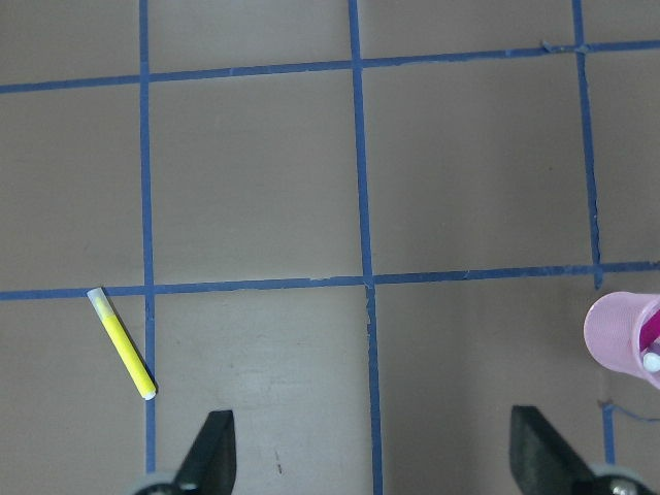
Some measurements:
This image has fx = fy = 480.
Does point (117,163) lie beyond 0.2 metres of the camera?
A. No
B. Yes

B

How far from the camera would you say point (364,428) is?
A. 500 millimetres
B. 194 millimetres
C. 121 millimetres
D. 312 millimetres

A

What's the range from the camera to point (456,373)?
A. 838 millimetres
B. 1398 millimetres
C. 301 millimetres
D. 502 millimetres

D

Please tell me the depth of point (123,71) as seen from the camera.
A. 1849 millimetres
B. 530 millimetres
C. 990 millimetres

B

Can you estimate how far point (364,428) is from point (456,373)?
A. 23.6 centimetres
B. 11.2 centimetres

B

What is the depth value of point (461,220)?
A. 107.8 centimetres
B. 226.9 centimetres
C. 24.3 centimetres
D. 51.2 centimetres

D

